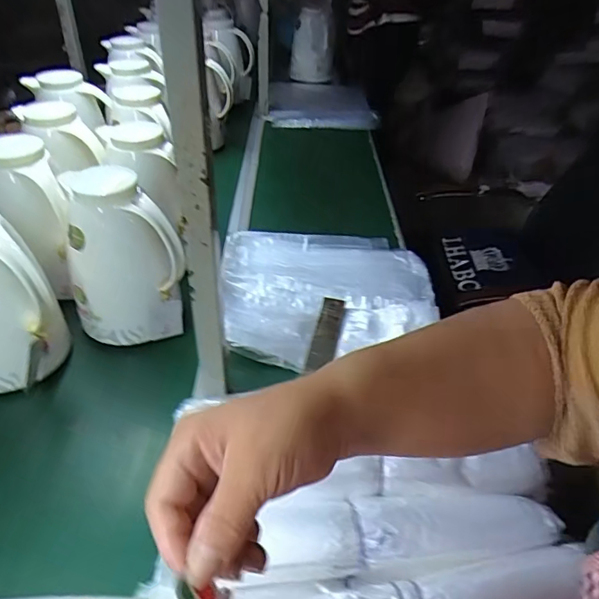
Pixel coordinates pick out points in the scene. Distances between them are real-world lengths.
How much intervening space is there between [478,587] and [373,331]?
0.418 meters

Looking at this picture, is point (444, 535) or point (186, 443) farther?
point (444, 535)

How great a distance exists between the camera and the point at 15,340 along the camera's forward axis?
0.682 metres

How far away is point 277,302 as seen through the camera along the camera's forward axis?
83.1 cm

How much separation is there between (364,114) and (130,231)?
4.080 ft

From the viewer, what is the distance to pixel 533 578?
45.1 centimetres

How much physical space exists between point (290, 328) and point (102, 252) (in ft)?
0.992

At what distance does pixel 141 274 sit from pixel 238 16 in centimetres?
218.9

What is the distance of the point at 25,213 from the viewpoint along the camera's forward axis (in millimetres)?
785

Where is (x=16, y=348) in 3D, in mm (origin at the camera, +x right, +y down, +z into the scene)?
(-390, 67, 685)

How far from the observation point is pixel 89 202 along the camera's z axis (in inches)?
26.82

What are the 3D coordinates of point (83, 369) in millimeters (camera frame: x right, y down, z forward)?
(-332, 108, 764)

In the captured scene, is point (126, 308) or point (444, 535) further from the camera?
point (126, 308)

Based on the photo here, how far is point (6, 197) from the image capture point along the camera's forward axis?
0.775 meters

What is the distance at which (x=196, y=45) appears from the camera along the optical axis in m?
0.417

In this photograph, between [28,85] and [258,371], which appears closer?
[258,371]

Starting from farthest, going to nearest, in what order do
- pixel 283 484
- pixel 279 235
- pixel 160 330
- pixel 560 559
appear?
pixel 279 235 > pixel 160 330 > pixel 560 559 > pixel 283 484

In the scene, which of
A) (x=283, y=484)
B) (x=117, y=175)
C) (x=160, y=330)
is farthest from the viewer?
(x=160, y=330)

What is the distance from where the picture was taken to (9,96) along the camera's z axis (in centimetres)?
160.5

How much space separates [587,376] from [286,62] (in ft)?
7.325

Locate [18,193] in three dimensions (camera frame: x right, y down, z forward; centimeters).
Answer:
(-43.5, -16.4, 76.8)

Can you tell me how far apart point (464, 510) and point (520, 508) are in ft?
0.200

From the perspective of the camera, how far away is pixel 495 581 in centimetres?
44.8
